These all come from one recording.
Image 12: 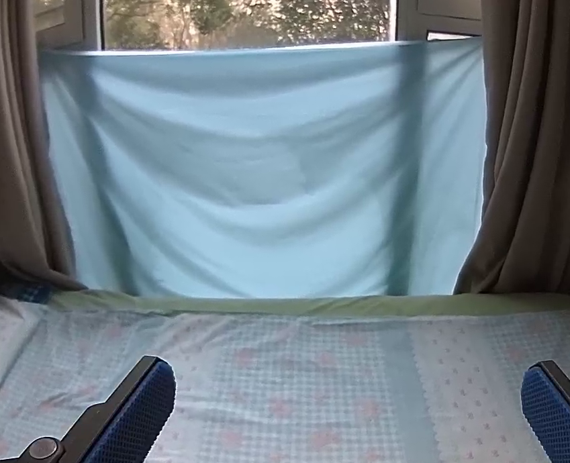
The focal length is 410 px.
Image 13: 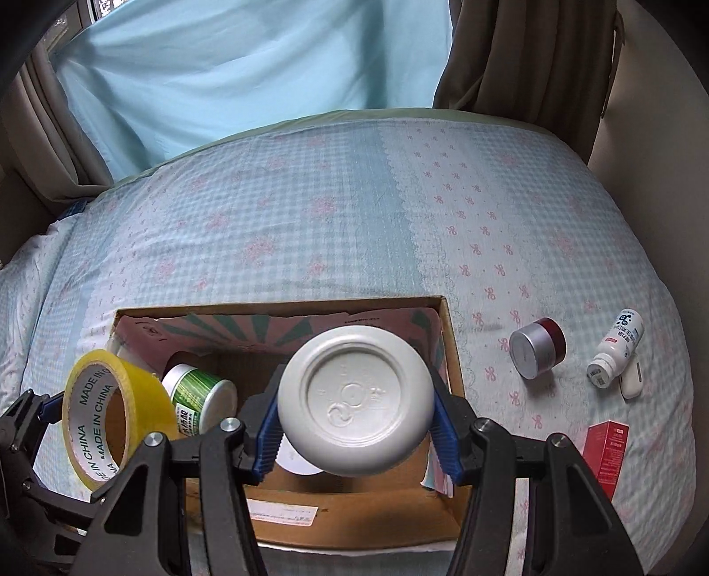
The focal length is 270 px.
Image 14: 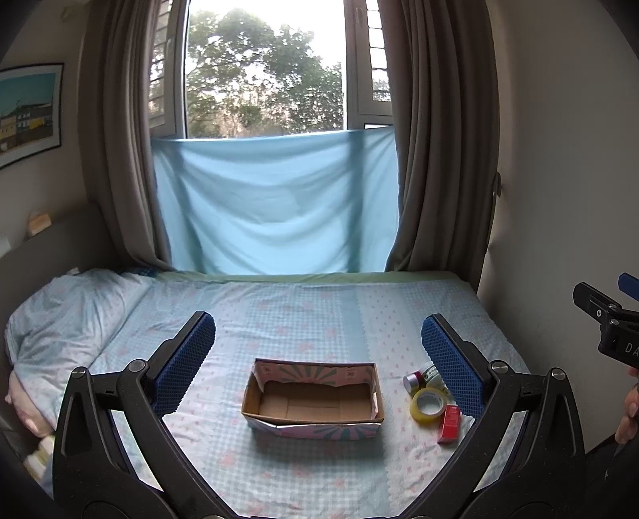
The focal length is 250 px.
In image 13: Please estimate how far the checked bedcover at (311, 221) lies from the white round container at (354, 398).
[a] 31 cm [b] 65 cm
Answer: [a] 31 cm
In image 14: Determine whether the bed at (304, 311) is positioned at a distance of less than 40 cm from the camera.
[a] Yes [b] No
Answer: [b] No
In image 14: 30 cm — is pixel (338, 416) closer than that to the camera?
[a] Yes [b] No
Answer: [b] No
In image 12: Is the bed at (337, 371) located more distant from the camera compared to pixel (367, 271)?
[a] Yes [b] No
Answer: [b] No
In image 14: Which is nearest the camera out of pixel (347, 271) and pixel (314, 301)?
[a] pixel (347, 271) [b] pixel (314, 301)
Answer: [b] pixel (314, 301)
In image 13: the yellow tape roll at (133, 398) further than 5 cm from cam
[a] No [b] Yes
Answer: [b] Yes
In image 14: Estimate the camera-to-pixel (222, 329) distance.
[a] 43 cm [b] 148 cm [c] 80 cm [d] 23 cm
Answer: [c] 80 cm
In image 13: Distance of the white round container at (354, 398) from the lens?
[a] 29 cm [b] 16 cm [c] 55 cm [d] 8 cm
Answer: [d] 8 cm
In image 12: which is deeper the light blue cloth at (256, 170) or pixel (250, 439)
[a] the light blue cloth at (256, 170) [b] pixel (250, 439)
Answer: [a] the light blue cloth at (256, 170)
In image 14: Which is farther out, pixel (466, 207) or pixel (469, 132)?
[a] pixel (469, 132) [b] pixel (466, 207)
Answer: [b] pixel (466, 207)
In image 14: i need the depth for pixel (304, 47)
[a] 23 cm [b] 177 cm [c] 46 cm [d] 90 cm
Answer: [d] 90 cm
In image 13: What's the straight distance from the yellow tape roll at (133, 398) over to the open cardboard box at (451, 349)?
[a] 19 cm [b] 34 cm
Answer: [a] 19 cm
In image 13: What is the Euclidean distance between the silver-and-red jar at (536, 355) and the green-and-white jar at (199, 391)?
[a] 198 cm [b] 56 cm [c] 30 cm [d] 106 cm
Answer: [c] 30 cm
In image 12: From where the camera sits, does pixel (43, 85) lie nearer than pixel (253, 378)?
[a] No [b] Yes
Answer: [a] No
